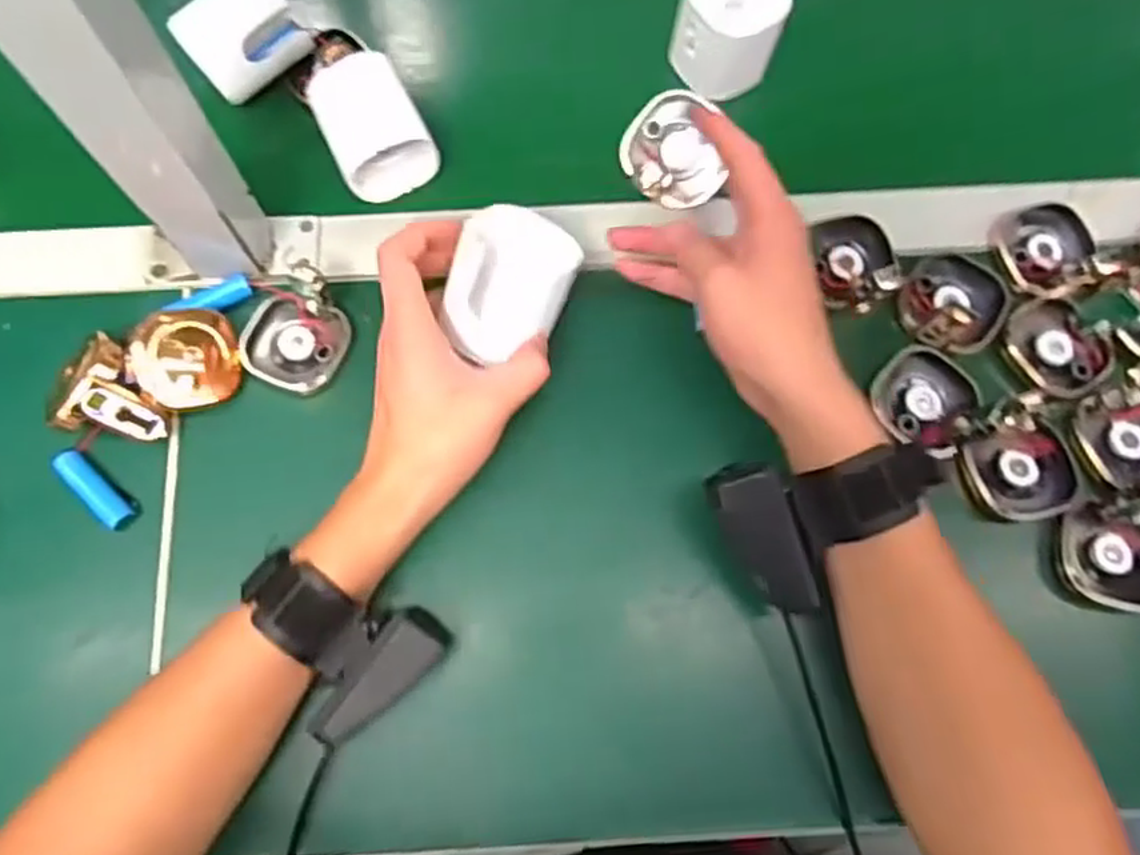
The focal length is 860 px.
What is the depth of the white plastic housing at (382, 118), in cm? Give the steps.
Opposite edges: (337, 59), (405, 195)
Actual span ~ 8.9 cm
Apparent span = sqrt((405 - 337)**2 + (195 - 59)**2) = 152 px
Depth = focal length * actual span / apparent span = 860 * 8.9 / 152 = 50.4 cm
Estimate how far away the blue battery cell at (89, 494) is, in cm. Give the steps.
Opposite edges: (57, 453), (129, 524)
Actual span ~ 5.3 cm
Apparent span = sqrt((129 - 57)**2 + (524 - 453)**2) = 101 px
Depth = focal length * actual span / apparent span = 860 * 5.3 / 101 = 45.1 cm
